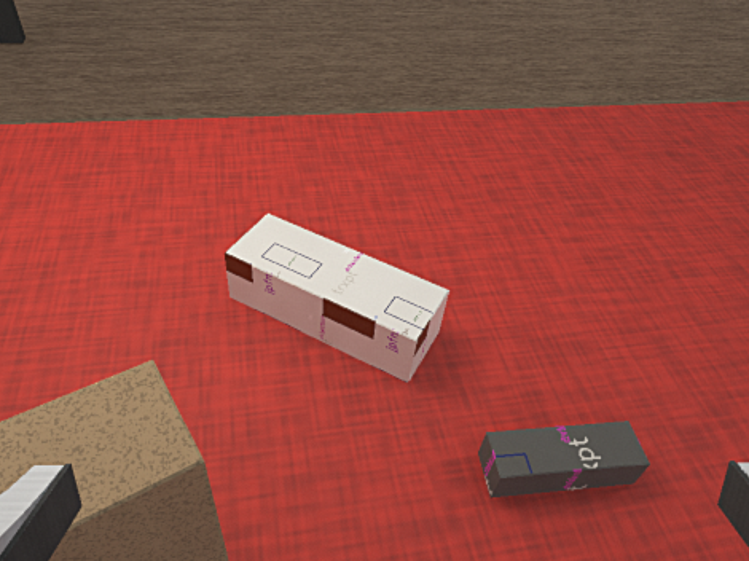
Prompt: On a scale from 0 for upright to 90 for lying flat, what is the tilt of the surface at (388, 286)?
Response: Roughly 90°.

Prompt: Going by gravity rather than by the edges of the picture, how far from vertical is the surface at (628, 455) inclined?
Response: Roughly 90°.

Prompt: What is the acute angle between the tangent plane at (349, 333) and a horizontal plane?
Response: Roughly 90°.

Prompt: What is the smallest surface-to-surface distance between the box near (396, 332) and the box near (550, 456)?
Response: Roughly 0.07 m.

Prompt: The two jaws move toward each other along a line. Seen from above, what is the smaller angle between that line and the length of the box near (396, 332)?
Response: Roughly 28°.

